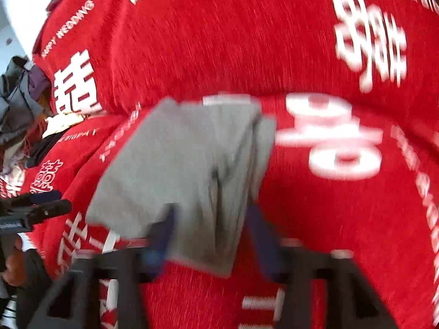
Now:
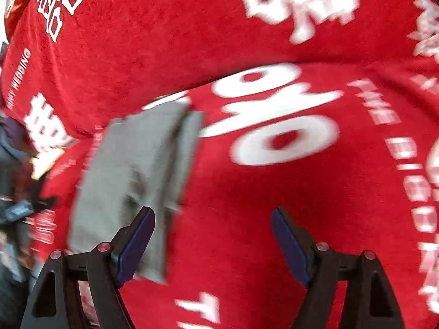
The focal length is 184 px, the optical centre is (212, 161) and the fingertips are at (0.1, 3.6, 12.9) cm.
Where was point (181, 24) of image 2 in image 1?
[278, 36]
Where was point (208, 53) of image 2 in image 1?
[290, 69]
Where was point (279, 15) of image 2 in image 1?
[355, 60]
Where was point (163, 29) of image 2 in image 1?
[261, 34]
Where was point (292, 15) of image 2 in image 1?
[365, 64]
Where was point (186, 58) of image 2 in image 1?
[270, 66]
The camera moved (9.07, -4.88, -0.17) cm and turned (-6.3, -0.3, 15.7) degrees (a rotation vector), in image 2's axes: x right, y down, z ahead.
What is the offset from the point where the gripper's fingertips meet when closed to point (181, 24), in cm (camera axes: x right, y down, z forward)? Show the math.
Same point in image 1: (278, 36)
Lens distortion: too large to triangulate
Depth by eye ≈ 21.0 cm
Right of the camera ≈ -4.6 cm
Down from the camera ≈ -20.0 cm
From the fingertips = (right, down, depth) − fingertips = (-4.6, -20.0, 21.0) − (0.1, 3.6, 12.9) = (-4.7, -23.6, 8.1) cm
Would closing now pinch that exact spot? no
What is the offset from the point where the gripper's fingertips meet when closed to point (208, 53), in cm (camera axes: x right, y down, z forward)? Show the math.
Same point in image 1: (290, 69)
Lens distortion: too large to triangulate
Depth by eye ≈ 25.5 cm
Right of the camera ≈ -0.7 cm
Down from the camera ≈ -17.0 cm
From the fingertips = (right, down, depth) − fingertips = (-0.7, -17.0, 25.5) − (0.1, 3.6, 12.9) = (-0.8, -20.6, 12.6) cm
Would closing now pinch that exact spot? no
